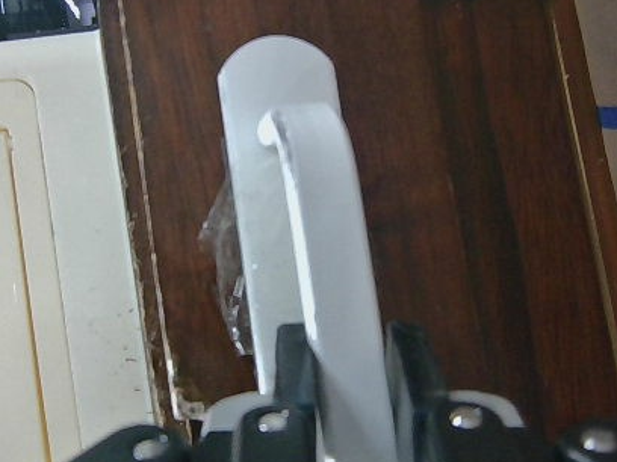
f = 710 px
> If I'm looking through this camera, how far away is the long white bar handle at (319, 257)? No need to be exact. Spell it out.
fifteen centimetres
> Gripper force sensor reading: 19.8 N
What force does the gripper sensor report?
The gripper sensor reports a force of 19.8 N.
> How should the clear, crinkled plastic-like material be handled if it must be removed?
It should be pinched gently and peeled away slowly so that it does not tear.
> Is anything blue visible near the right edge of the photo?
Yes, a blue strip is visible near the right edge.
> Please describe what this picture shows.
The picture shows a white bar handle on a dark brown wood-grain surface, with dark gripper fingers on either side of it and a cream-coloured surface to the left.
